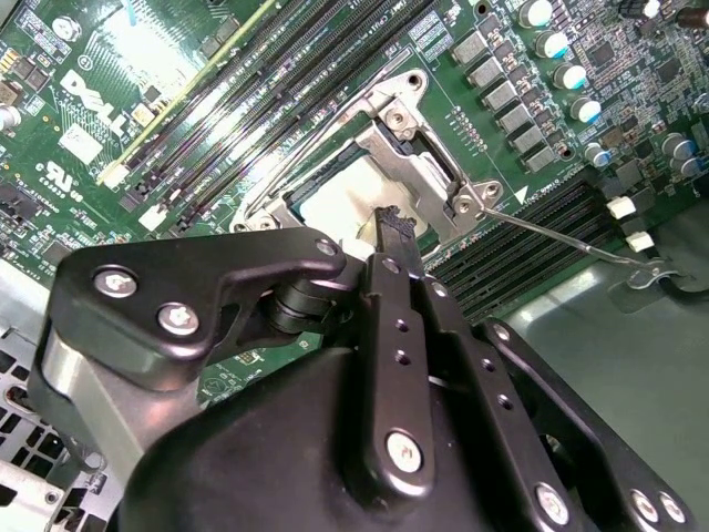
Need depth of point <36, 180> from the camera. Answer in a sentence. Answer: The range from the camera to point <36, 180> is 17.9 cm.
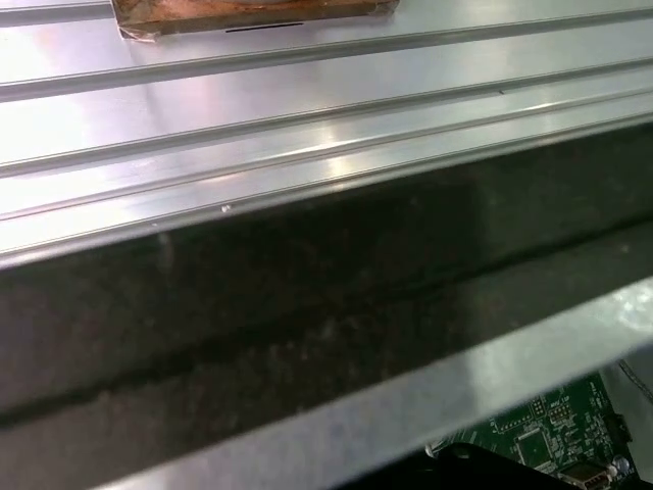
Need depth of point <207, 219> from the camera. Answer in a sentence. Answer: The range from the camera to point <207, 219> is 20.4 cm.
